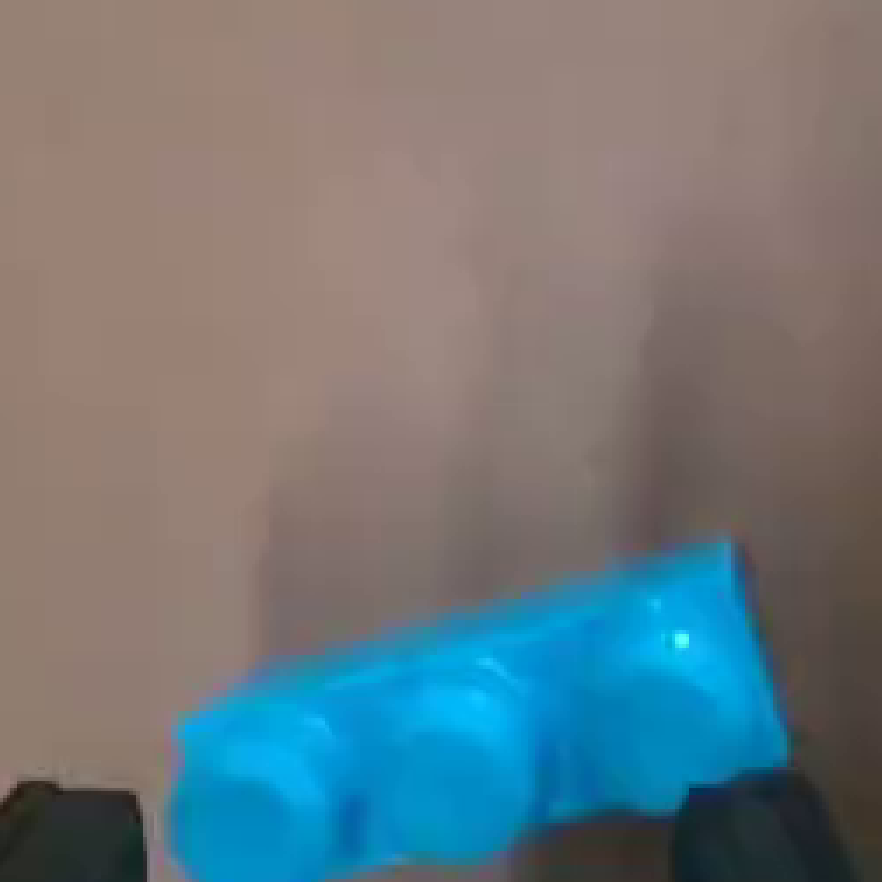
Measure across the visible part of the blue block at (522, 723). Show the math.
Real size ≈ 9.2 cm
Edges: (171, 824), (763, 655)
Size in the image = √((763 − 171)² + (824 − 655)²) = 616 px
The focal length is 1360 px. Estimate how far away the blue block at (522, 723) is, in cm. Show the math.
Depth = focal length × real size / size in the image = 1360 × 9.2 / 616 = 20.3 cm
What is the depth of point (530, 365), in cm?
24.9
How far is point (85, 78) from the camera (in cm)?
26.3
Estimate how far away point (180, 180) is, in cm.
26.0
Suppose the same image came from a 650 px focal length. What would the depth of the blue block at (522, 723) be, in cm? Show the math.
Depth = focal length × real size / size in the image = 650 × 9.2 / 616 = 9.7 cm
